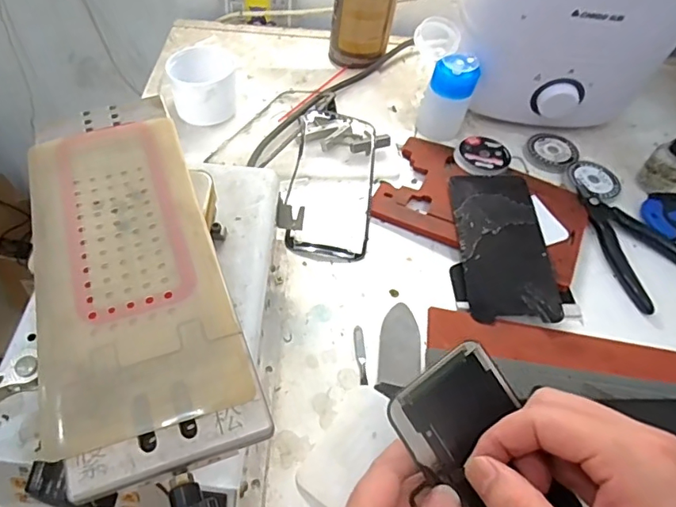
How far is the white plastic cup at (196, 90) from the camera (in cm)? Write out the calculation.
Endpoints: (201, 45), (201, 126)
Actual size ≈ 8.2 cm
Apparent size = 126 - 45 = 81 px
Focal length ≈ 500 px
Depth = focal length × actual size / apparent size = 500 × 8.2 / 81 = 50.6 cm
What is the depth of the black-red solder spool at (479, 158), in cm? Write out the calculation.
Endpoints: (454, 156), (511, 157)
Actual size ≈ 5.3 cm
Apparent size = √((511 - 454)² + (157 - 156)²) = 57 px
Depth = focal length × actual size / apparent size = 500 × 5.3 / 57 = 46.5 cm
